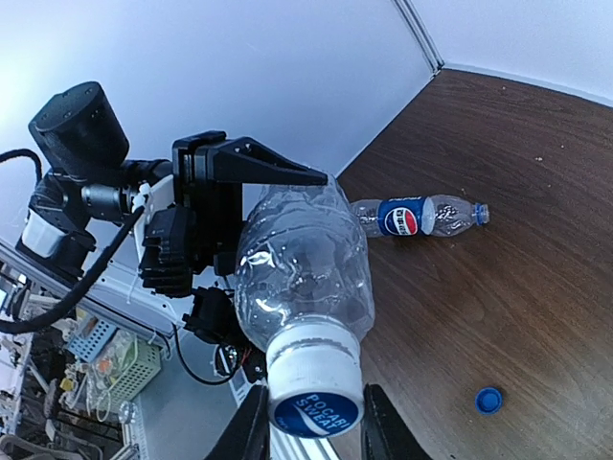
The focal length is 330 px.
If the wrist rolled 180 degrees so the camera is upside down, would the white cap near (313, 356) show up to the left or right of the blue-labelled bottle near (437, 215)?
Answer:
right
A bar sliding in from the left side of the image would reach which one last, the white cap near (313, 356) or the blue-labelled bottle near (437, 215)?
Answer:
the blue-labelled bottle
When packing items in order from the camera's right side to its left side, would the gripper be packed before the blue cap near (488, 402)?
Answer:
no
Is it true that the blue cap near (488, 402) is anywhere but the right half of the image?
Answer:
no
